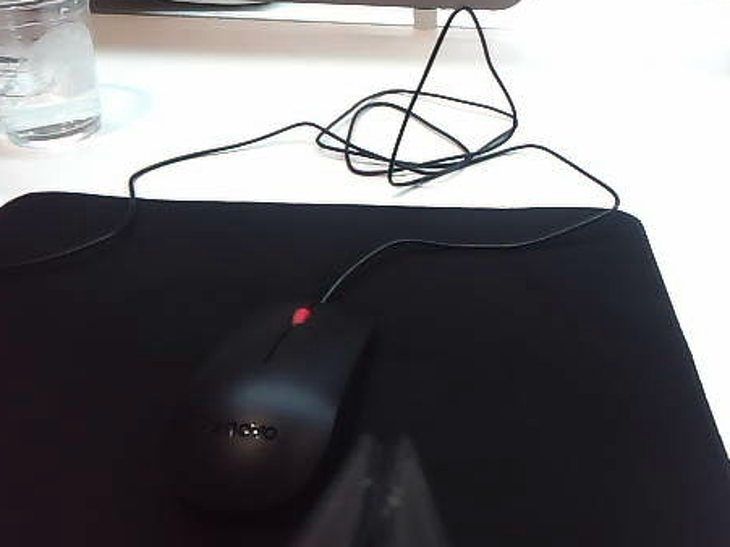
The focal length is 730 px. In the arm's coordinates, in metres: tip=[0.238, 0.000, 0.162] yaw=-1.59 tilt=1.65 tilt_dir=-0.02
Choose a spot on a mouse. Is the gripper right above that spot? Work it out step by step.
Mouse: at (264, 403)
Where the gripper would land: below the picture
Error right in the picture ≈ -0.057 m
Error up in the picture ≈ 0.125 m
Picture right, in the arm's axes = (cos(yaw), sin(yaw)) = (cos(-1.59), sin(-1.59)) = (-0.019, -1.000)
Picture up, in the arm's axes = (-sin(yaw), cos(yaw)) = (1.000, -0.019)
Move = error right × picture right + error up × picture up = -0.057 × (-0.019, -1.000) + 0.125 × (1.000, -0.019) = (0.126, 0.055) m
New position = tip + move = (0.238, 0.000) + (0.126, 0.055) = (0.364, 0.055) m
Distance to move = √(0.126² + 0.055²) = 0.137 m
Lined up (within 0.02 m)? 0.137 ≥ 0.02, so no
